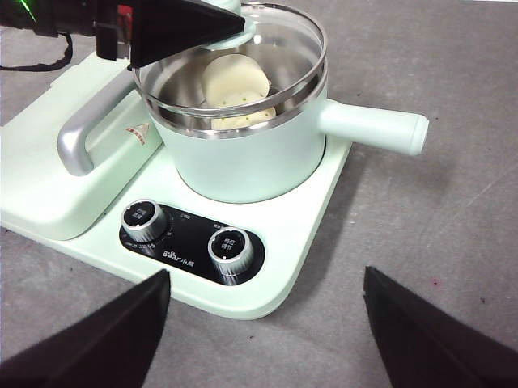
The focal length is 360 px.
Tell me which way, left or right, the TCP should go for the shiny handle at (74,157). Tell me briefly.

Easy: left.

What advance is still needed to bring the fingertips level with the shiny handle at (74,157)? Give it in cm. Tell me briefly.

Roughly 19.8 centimetres.

